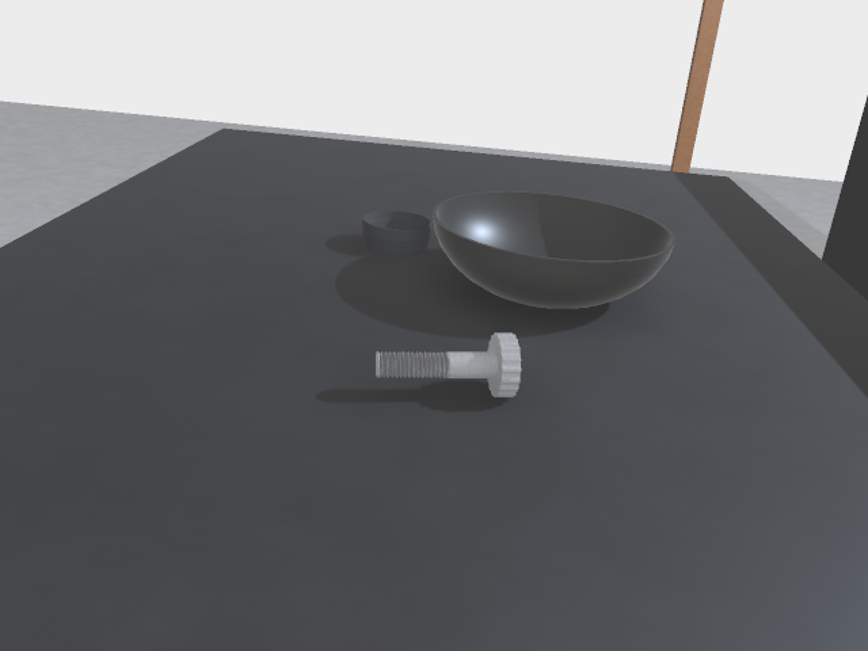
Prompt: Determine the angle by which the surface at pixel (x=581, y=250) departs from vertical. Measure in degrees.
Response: 49

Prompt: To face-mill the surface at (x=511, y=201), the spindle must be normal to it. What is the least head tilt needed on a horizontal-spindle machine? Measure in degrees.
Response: 13

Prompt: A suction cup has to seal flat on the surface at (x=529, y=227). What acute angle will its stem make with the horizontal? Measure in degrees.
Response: 37

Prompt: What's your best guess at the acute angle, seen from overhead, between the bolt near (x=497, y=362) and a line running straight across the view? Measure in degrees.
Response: 9

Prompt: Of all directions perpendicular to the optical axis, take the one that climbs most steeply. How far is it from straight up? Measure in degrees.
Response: 23

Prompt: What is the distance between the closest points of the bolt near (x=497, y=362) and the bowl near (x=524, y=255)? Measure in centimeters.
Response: 8.6

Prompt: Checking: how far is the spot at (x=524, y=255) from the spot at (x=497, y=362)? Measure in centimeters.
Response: 11.3

